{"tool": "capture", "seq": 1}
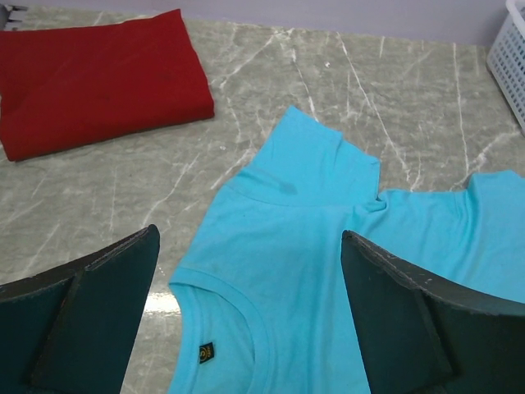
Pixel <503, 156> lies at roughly 51.3 cm from the camera.
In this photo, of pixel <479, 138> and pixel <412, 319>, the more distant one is pixel <479, 138>.
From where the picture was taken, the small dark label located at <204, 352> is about 32.9 cm away.
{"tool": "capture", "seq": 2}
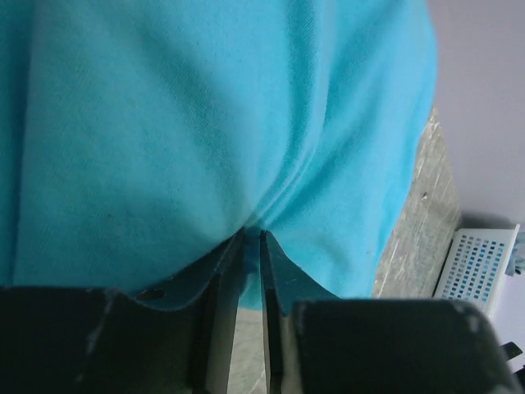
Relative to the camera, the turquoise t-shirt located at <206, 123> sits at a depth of 11.2 cm.
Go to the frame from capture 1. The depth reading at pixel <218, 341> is 34.3 cm.
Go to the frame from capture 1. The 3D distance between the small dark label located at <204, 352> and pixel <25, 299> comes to 29.6 cm.
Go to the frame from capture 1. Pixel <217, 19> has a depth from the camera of 56.8 cm.
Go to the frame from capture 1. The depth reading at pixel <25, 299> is 6.7 cm.
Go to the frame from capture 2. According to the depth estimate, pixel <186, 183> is 11.2 cm from the camera.
